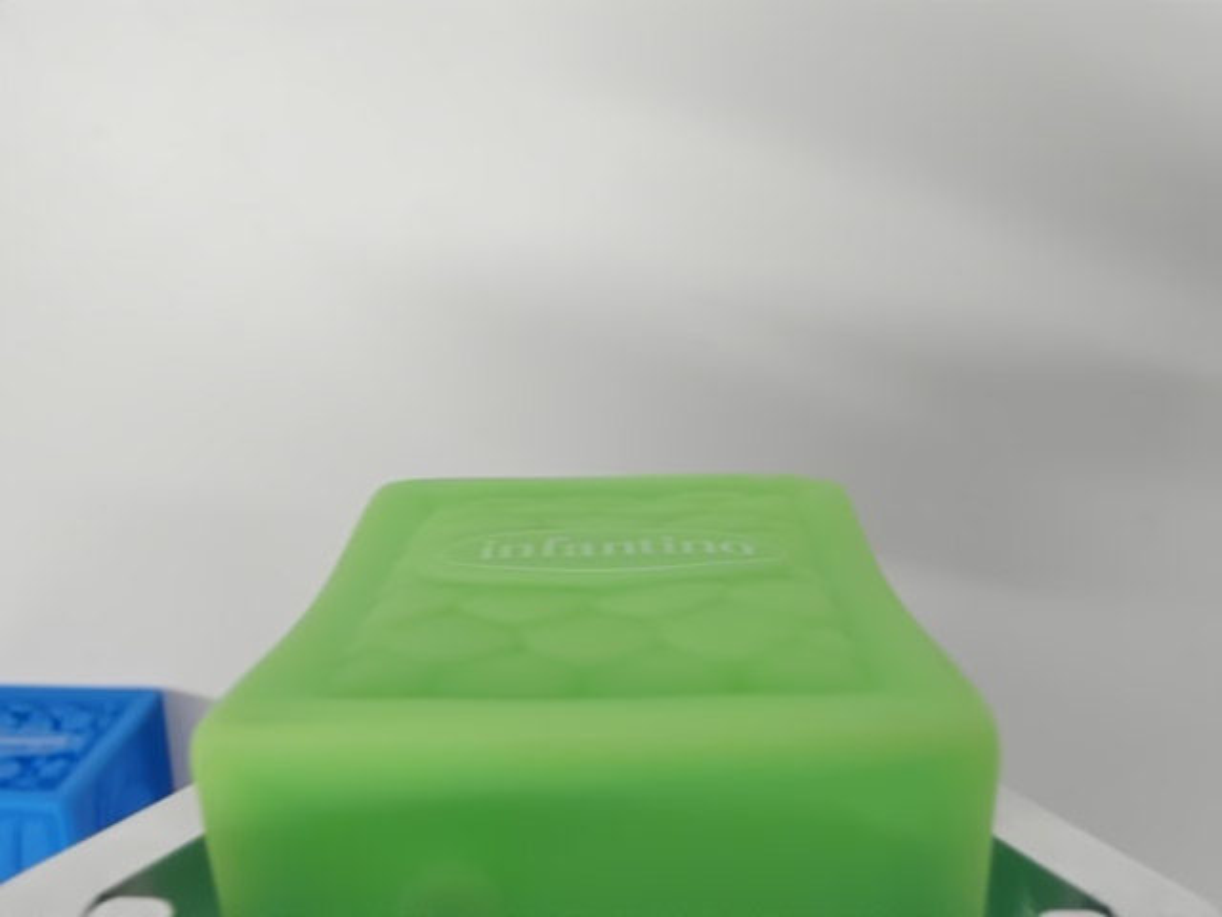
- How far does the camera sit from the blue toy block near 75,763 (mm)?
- Around 246 millimeters.
